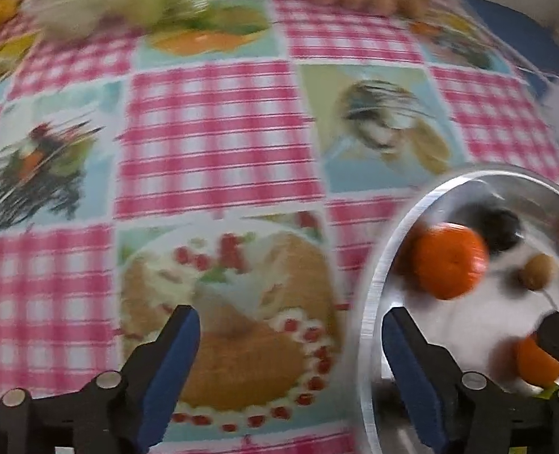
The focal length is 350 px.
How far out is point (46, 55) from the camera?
0.24 meters

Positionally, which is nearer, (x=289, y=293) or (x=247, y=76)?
(x=289, y=293)

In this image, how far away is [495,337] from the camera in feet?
0.56

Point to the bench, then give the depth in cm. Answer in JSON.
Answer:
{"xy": [202, 137], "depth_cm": 21.1}

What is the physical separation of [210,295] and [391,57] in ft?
0.78

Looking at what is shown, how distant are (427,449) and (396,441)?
0.02m

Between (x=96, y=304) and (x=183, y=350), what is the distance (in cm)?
9.4

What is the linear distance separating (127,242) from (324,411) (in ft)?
0.44

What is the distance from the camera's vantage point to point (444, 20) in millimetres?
314

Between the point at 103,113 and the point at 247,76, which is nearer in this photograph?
the point at 103,113

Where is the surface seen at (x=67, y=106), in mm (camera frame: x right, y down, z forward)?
(-159, -88, 214)

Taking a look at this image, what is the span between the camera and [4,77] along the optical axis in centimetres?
22.6

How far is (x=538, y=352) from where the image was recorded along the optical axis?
5.60 inches

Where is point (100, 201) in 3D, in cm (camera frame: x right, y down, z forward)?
(-10.7, -1.4, 18.7)

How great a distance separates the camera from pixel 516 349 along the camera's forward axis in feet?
0.55

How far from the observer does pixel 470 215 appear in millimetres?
193

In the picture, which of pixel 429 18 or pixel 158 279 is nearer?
pixel 158 279

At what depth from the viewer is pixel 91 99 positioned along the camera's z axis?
218mm
